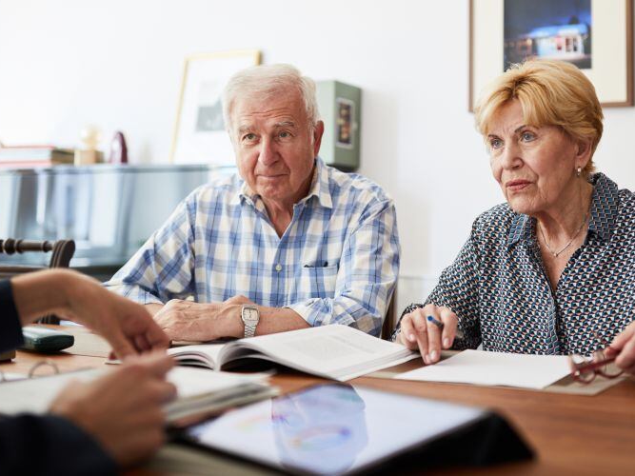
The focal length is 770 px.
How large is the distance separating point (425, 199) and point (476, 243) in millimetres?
1510

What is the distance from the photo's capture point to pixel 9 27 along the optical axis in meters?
4.49

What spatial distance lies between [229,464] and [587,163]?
48.2 inches

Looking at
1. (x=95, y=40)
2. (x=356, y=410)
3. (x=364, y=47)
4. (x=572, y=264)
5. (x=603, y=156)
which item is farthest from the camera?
(x=95, y=40)

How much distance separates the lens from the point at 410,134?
10.4ft

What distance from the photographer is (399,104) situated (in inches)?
126

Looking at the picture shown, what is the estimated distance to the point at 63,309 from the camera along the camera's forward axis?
0.97 metres

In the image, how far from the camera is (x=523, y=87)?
1543 mm

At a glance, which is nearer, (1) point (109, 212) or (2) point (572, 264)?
(2) point (572, 264)

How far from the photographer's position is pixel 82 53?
4133 millimetres

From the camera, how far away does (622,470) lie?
636 millimetres

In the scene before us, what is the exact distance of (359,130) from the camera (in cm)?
328

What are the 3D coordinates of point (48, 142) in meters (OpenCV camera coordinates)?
(-1.41, -0.51, 4.24)

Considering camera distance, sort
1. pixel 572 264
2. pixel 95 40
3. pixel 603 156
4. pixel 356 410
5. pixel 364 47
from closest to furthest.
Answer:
pixel 356 410
pixel 572 264
pixel 603 156
pixel 364 47
pixel 95 40

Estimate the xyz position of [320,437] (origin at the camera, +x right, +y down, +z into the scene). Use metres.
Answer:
(0.00, 0.17, 0.68)

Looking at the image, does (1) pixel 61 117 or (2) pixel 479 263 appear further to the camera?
(1) pixel 61 117

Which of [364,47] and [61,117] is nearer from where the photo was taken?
[364,47]

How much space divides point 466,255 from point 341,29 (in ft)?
6.49

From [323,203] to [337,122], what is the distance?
1.29m

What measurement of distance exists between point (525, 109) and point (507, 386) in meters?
0.72

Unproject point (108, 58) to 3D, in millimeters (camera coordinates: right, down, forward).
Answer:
(-1053, -909, 4035)

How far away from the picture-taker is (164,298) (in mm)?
1946

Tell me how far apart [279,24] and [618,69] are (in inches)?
60.2
